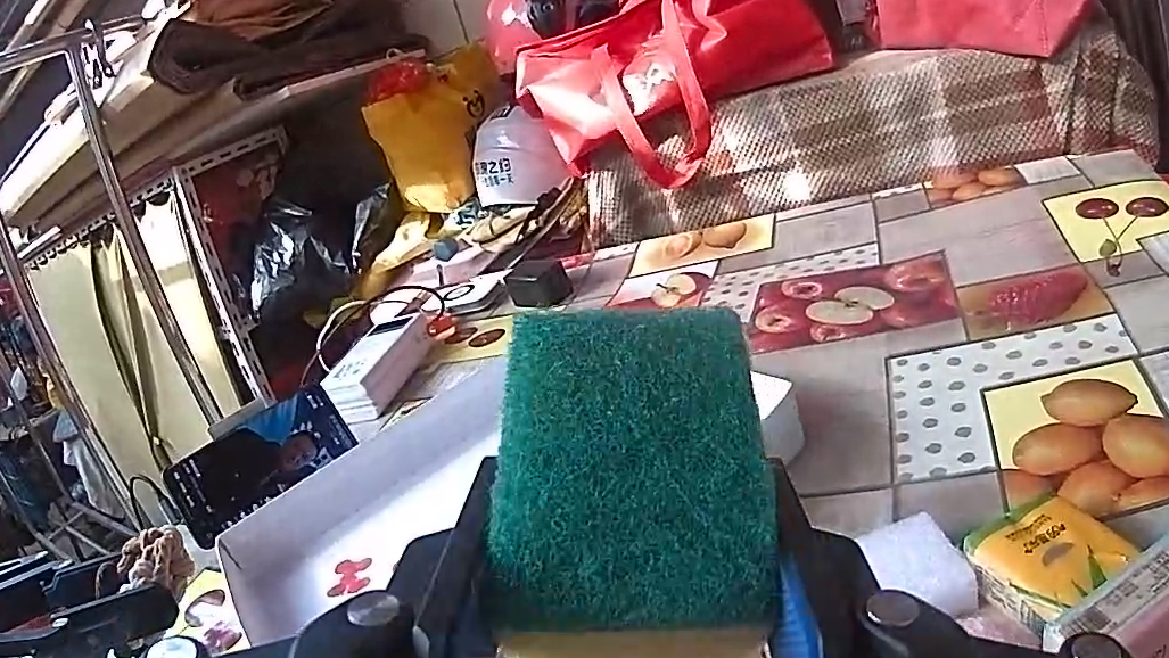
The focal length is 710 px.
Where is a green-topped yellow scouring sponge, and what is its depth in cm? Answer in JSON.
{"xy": [630, 521], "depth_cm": 9.4}
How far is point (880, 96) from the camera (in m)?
0.761
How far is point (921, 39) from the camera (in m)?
0.737
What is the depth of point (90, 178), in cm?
108.7
